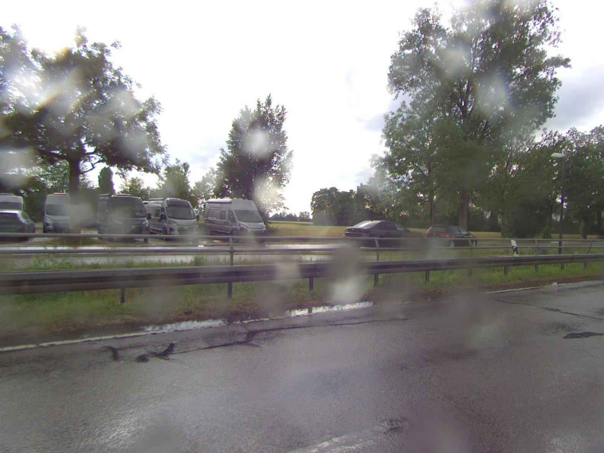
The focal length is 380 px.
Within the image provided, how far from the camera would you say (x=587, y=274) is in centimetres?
1411

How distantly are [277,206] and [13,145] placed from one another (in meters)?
23.1

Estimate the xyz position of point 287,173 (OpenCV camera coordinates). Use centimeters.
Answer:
(-149, -522, 3874)

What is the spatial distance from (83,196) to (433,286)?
56032 mm

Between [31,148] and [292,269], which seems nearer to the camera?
[292,269]

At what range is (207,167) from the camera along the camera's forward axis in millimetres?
44971

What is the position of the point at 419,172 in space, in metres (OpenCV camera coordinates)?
(10.75, -4.74, 34.87)

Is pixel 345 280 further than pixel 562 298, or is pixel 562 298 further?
pixel 345 280

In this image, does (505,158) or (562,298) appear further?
(505,158)

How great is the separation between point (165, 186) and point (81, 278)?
97.6 feet

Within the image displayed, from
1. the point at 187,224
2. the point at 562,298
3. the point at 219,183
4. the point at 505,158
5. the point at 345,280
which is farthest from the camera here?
the point at 505,158

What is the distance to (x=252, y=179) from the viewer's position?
33783 mm

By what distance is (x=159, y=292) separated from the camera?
7766 millimetres

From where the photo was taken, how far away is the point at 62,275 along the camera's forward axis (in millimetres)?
5591

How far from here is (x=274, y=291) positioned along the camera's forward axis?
26.6 feet

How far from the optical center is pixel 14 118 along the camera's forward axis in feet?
48.7

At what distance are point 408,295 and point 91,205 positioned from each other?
55668 mm

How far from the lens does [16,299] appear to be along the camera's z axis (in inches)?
250

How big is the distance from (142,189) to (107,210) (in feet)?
133

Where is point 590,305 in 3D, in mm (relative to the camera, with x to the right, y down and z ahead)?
(5911, 1561, 7924)

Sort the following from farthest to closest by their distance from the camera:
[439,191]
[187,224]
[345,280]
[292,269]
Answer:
[439,191], [187,224], [345,280], [292,269]

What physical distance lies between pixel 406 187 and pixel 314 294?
26688 millimetres

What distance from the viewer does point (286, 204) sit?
37.8 metres
